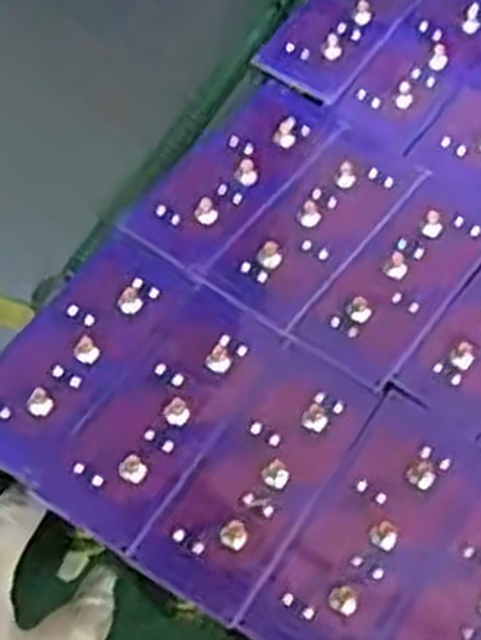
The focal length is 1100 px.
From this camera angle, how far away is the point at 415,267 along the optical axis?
573 millimetres

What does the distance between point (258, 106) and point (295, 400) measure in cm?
18.9

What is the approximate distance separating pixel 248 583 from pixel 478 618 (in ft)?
0.325

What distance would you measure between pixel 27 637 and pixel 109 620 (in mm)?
42

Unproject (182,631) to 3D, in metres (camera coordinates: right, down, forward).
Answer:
(-0.026, 0.141, 0.500)

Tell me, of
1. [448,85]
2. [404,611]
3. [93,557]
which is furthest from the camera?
[448,85]

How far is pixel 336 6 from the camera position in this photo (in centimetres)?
65.7

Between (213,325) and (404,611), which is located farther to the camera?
(213,325)

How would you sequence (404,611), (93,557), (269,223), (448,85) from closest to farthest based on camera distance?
(404,611) < (93,557) < (269,223) < (448,85)

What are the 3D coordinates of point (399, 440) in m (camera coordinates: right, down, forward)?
(0.074, 0.056, 0.516)

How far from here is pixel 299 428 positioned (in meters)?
0.514

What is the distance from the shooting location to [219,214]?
1.902ft

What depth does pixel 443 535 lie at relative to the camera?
491 mm

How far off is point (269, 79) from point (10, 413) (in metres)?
0.253

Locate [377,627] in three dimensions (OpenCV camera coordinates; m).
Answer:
(0.057, 0.129, 0.464)

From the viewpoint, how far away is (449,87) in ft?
2.094

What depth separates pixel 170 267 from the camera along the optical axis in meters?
0.560

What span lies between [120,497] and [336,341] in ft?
0.438

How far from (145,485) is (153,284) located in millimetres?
111

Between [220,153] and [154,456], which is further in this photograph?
[220,153]

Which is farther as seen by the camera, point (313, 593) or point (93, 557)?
point (93, 557)

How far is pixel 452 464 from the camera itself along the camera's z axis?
0.510m

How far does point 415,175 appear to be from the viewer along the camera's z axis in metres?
0.608
